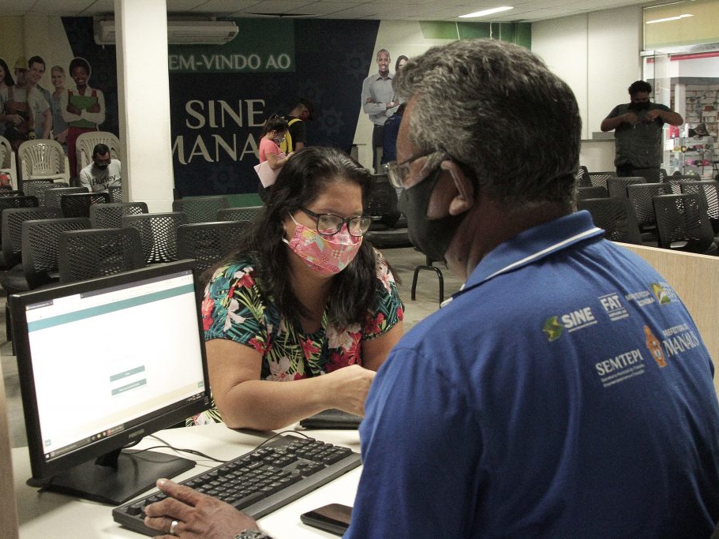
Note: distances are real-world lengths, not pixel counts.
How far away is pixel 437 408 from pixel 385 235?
6084mm

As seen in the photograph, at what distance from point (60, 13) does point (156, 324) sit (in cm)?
1095

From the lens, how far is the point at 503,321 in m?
0.93

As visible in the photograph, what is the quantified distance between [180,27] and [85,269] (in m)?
8.73

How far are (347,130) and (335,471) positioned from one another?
39.5ft

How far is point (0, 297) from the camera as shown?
728cm

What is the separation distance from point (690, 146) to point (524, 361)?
11793mm

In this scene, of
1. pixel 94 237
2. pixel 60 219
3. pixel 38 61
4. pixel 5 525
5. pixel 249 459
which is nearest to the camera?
pixel 5 525

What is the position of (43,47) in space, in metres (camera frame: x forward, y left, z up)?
(11.61, 4.33, 3.03)

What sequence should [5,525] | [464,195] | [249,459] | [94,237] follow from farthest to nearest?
[94,237], [249,459], [5,525], [464,195]

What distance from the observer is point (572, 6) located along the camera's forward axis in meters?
12.2

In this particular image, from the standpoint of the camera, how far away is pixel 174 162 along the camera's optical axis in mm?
12627

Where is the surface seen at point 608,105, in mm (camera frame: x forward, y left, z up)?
(12910, -3748, 2467)

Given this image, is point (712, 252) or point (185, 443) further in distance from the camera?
point (712, 252)

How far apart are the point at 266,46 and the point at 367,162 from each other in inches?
92.3

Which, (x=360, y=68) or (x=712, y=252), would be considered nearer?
(x=712, y=252)

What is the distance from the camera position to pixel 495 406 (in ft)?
2.98

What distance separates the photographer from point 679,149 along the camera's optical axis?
39.0ft

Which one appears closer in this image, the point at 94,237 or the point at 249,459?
the point at 249,459

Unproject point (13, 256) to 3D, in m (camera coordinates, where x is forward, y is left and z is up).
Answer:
(5.70, 2.32, 0.08)

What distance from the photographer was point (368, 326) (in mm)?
2313

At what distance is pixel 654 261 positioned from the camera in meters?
2.25

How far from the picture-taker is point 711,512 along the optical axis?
1056 mm
